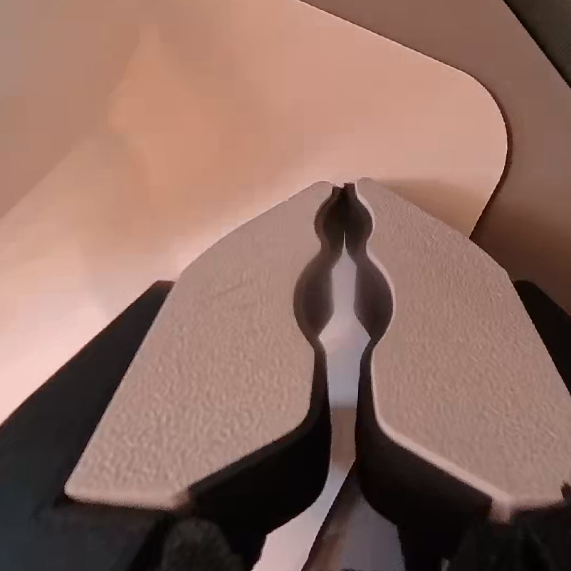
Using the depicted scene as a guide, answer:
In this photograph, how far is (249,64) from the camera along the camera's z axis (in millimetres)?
156

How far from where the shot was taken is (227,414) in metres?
0.077

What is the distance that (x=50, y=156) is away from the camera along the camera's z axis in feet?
0.555

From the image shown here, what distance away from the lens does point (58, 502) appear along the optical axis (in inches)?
2.73

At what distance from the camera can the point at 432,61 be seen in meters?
0.143

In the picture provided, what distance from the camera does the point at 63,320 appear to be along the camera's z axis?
0.165 meters

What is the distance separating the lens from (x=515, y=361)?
0.080 metres

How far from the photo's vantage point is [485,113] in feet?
0.457
